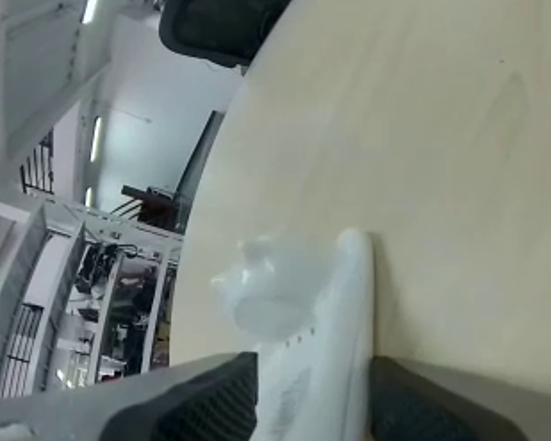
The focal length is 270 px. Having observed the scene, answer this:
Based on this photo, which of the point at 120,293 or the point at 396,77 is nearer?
the point at 396,77

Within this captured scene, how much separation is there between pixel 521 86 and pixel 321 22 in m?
0.302

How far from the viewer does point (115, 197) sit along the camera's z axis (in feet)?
18.514

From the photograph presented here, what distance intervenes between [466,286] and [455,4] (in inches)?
5.74

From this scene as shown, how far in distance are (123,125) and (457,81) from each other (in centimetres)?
583.3

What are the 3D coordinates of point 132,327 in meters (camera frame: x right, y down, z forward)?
(-1.280, 0.931, 2.212)

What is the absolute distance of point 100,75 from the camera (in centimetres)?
400.2

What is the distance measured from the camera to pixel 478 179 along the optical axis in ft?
0.252

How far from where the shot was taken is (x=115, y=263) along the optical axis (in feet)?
6.968

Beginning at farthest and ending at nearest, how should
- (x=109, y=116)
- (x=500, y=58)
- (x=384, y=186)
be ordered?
(x=109, y=116) > (x=384, y=186) > (x=500, y=58)

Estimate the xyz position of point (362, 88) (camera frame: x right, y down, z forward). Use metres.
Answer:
(0.056, -0.088, 0.163)

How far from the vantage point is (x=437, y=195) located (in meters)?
0.092

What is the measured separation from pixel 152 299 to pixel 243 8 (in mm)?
2271

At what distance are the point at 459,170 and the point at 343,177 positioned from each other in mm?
74

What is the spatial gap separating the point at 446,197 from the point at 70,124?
17.265 feet

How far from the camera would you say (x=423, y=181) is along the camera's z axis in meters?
0.100

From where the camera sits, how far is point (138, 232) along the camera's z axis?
238.6 centimetres

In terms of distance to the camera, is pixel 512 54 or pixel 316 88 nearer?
pixel 512 54

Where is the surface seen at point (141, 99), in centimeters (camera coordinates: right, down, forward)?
(-247.3, -219.7, 457.8)

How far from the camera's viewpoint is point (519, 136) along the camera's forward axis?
6.5 centimetres

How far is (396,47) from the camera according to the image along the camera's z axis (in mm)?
142

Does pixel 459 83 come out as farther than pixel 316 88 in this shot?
No

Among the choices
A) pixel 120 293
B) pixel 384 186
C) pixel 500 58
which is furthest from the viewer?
pixel 120 293
